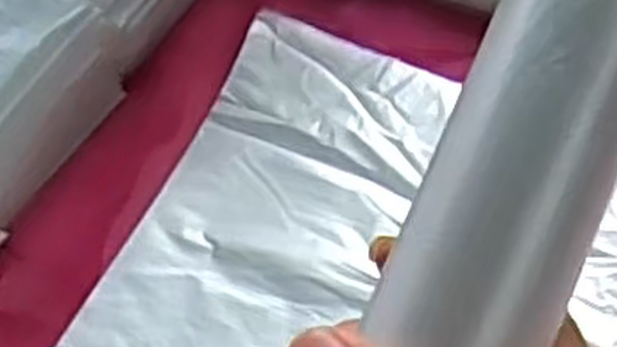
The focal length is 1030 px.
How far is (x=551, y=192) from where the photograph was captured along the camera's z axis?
222 mm

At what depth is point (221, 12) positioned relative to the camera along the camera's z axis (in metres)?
0.489

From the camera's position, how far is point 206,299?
0.405 meters

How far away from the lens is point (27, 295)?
0.408 m

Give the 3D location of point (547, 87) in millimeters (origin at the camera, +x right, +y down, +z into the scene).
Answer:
(52, -19, 220)

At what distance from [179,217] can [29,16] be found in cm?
9.9

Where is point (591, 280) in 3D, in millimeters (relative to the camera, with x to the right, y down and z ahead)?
(112, 42, 404)

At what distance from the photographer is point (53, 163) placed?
1.435 ft

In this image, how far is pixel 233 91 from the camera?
0.457 m

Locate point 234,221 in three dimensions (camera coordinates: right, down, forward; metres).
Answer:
(-0.030, 0.020, 0.423)

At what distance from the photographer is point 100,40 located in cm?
42.8

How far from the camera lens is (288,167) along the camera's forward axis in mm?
438

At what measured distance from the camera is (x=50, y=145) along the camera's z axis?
1.411ft
